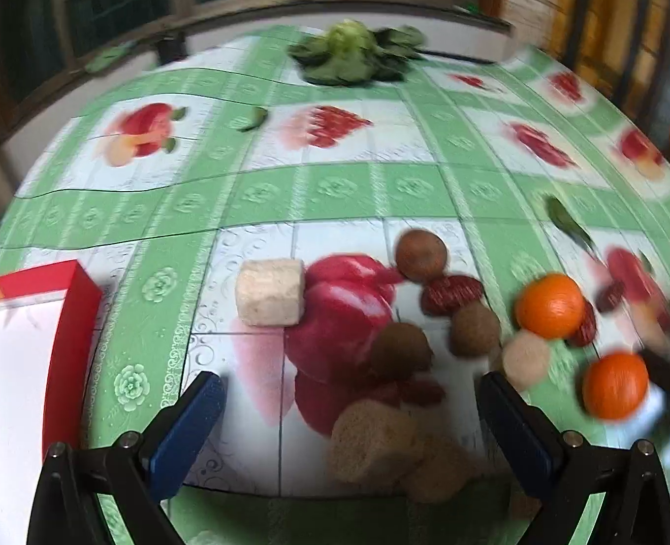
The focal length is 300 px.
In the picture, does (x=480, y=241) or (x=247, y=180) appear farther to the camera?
(x=247, y=180)

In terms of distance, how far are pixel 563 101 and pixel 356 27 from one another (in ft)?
1.116

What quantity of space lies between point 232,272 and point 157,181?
13.5 cm

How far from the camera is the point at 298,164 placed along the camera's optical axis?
0.663ft

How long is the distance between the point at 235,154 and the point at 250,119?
0.218ft

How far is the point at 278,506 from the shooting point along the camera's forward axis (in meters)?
0.082

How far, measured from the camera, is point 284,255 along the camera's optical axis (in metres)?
0.152

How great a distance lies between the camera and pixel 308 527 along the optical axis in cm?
7.7

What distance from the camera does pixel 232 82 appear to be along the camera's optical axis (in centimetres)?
28.4

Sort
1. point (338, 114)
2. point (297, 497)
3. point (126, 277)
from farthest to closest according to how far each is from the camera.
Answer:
point (338, 114), point (126, 277), point (297, 497)

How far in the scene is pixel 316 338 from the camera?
123 mm

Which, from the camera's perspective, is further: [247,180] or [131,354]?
[247,180]

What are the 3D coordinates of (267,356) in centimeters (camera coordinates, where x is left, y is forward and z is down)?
(2.8, 11.9, 3.4)

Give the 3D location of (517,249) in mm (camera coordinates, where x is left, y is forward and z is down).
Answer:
(-103, 150, -14)

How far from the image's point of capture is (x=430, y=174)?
0.629 feet

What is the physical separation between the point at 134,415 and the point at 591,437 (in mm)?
205

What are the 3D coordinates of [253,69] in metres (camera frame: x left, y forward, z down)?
(0.104, 0.305, -0.252)

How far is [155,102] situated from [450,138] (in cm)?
29.6

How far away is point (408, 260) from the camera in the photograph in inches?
5.00

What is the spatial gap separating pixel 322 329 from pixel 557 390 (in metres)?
0.110

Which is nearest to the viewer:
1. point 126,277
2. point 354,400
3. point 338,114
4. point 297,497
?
point 297,497

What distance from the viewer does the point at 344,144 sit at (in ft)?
0.713

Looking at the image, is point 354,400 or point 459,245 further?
point 459,245
